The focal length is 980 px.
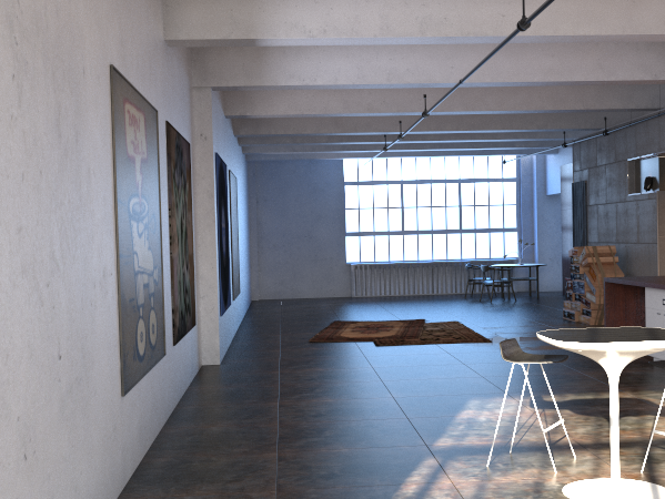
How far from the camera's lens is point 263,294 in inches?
1000

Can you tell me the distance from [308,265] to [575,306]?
989 centimetres

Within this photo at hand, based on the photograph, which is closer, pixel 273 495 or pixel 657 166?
pixel 273 495

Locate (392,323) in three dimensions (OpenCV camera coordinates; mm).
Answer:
(1044, 1284, 17029)

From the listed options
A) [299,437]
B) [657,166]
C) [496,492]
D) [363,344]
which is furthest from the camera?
[657,166]

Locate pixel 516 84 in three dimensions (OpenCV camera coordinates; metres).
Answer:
(2.38, -2.13, 12.67)

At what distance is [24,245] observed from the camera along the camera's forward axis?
4.09 metres

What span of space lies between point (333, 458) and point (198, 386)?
12.9ft

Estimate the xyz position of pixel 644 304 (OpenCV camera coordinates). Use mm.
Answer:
(3945, 695, 12302)

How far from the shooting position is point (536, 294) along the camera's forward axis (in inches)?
903

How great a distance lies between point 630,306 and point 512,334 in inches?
114

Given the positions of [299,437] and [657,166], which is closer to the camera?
[299,437]

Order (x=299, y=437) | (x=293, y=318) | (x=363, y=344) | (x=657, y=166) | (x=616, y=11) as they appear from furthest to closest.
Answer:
(x=293, y=318) > (x=657, y=166) > (x=363, y=344) > (x=616, y=11) > (x=299, y=437)

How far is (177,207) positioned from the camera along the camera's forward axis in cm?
996

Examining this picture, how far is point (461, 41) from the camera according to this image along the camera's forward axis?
9.75 metres

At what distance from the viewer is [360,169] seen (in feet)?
84.0

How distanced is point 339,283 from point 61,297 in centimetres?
2083

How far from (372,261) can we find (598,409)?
17.3 m

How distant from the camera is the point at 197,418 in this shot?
8.66m

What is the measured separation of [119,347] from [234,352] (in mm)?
7467

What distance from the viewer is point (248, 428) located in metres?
8.13

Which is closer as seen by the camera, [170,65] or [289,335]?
[170,65]

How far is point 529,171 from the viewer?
25.7 m
